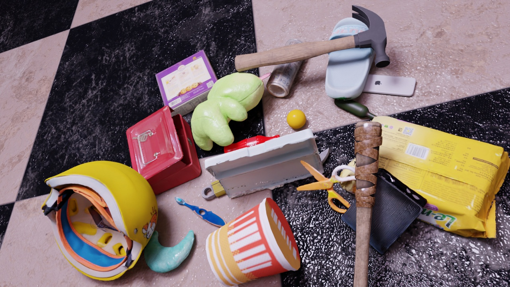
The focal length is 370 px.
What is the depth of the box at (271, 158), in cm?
67.1
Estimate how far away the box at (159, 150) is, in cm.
80.7
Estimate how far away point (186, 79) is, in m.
0.901
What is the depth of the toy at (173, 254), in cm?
70.5
